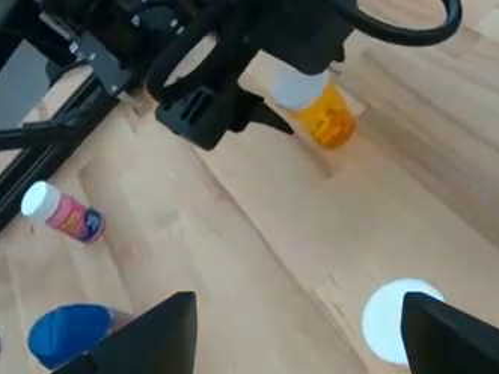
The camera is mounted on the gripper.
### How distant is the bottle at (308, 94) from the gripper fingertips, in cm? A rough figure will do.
28cm

